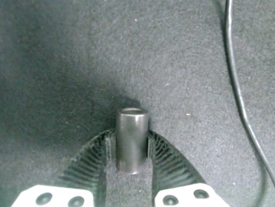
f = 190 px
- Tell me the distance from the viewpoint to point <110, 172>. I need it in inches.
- 5.3 in
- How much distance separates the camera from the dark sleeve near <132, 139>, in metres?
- 0.113 m
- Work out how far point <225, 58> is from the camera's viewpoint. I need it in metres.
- 0.121 m
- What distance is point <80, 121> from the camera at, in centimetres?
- 12.4 cm
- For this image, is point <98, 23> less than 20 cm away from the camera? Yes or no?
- yes
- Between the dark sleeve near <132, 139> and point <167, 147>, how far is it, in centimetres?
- 2.1 cm
